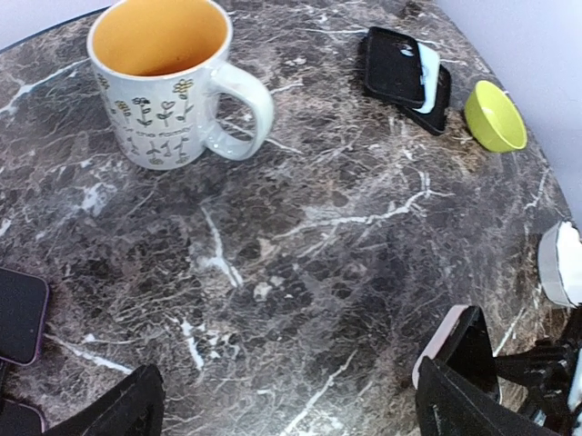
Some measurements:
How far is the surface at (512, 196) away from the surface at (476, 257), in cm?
Around 15.1 centimeters.
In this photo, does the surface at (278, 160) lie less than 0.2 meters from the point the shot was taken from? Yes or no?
No.
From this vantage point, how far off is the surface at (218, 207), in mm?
About 254 millimeters from the camera.
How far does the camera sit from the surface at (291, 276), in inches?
10.0 inches or so.
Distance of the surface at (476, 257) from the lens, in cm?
Somewhere near 32.2 centimeters.
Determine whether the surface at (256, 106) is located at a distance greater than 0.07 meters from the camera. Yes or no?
Yes.
